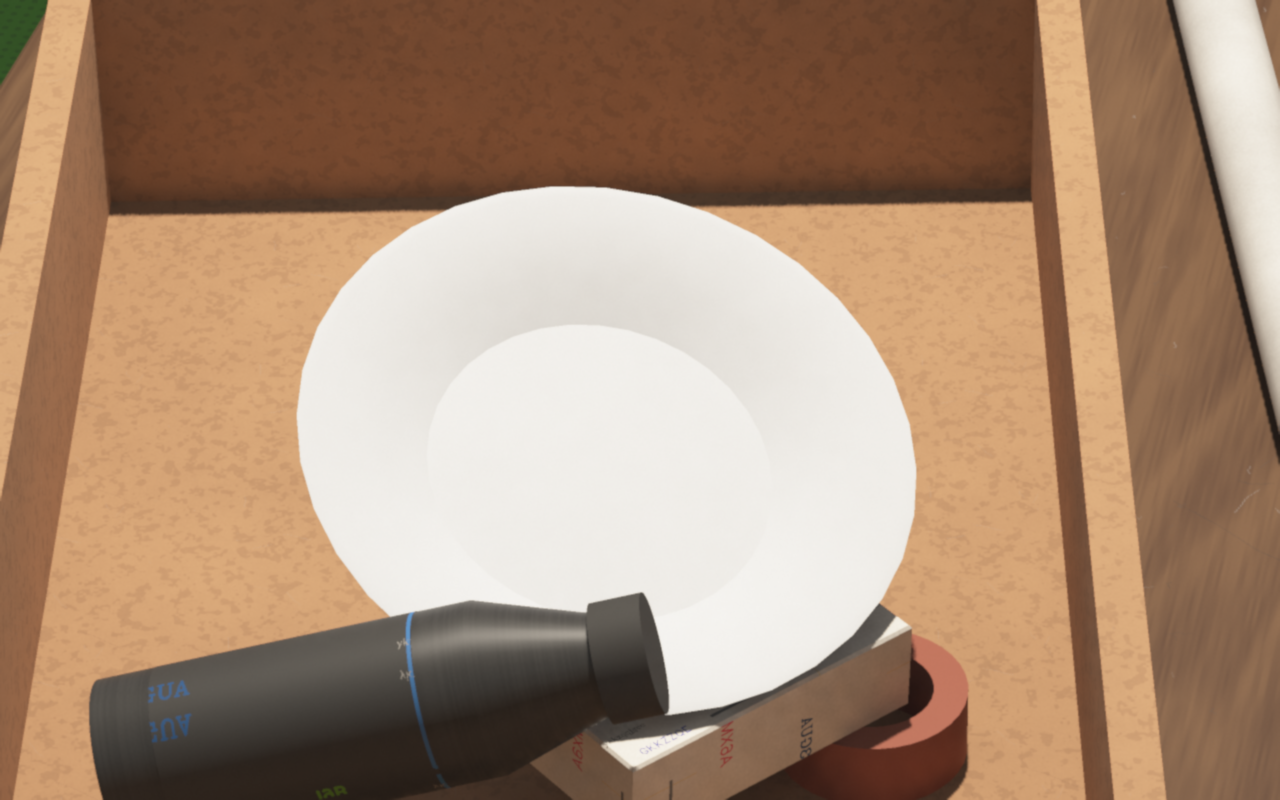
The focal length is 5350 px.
Q1. Please tell me the depth of the bottle at (378,704) as seen from the camera. Report lengths in feet. No need to be exact.
A1. approx. 4 feet

Q2. Distance of the bottle at (378,704) relative to the surface at (431,195)? Report lengths in feet. No need to be exact.
A2. approx. 1 foot

Q3. Could you tell me how far apart the plate at (611,431) and the surface at (1209,240) really are? Report lengths in feet. No need to be exact.
A3. approx. 1 foot

Q4. Please report the distance between the lens and the surface at (431,195). Report lengths in feet. No need to be exact.
A4. approx. 5 feet

Q5. Compute the depth of the plate at (611,431) in camera coordinates. Report lengths in feet. No need to be exact.
A5. approx. 5 feet

Q6. Camera-to-surface at (1243,331) range? Report lengths in feet. No need to be exact.
A6. approx. 5 feet

Q7. Estimate the distance between the camera and the surface at (950,60). Report lengths in feet. No need to be exact.
A7. approx. 5 feet

Q8. Find which of the surface at (1209,240) and the surface at (710,685) lies farther from the camera.
A8. the surface at (1209,240)

